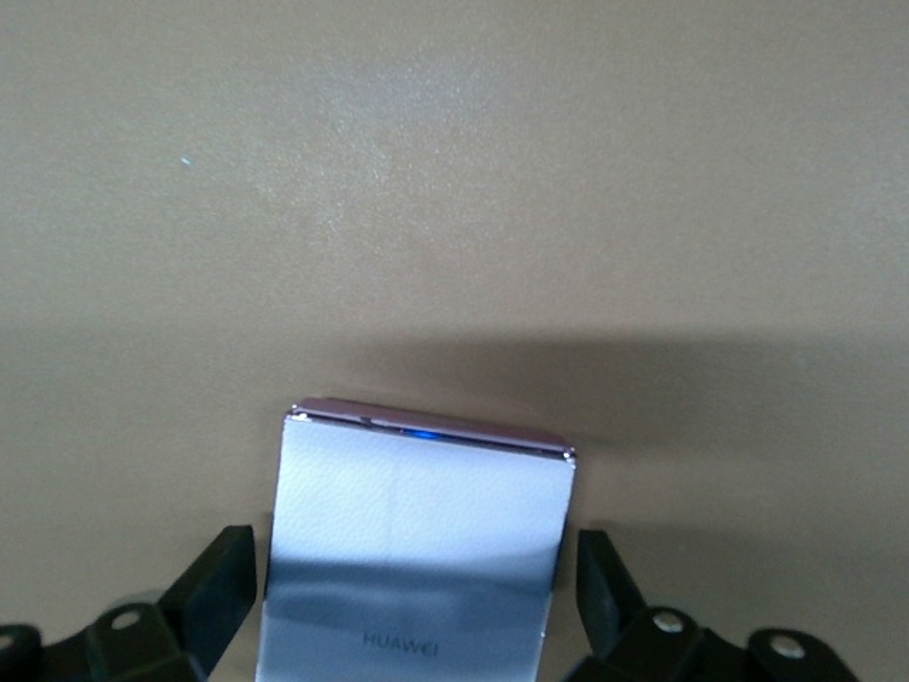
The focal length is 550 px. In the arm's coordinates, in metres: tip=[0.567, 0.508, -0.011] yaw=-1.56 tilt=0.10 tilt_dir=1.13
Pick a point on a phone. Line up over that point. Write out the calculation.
Phone: at (418, 526)
Going straight down, the gripper lands at: (421, 543)
Offset right in the picture ≈ 0.002 m
Offset up in the picture ≈ 0.015 m
Picture right, in the arm's axes = (cos(yaw), sin(yaw)) = (cos(-1.56), sin(-1.56)) = (0.011, -1.000)
Picture up, in the arm's axes = (-sin(yaw), cos(yaw)) = (1.000, 0.011)
Move = offset right * picture right + offset up * picture up = 0.002 * (0.011, -1.000) + 0.015 * (1.000, 0.011) = (0.015, -0.002) m
Target = tip + move = (0.567, 0.508) + (0.015, -0.002) = (0.582, 0.506) m
Length of the move = sqrt(0.015^2 + (-0.002)^2) = 0.015 m
Lined up already (within 0.02 m)? 0.015 < 0.02, so yes
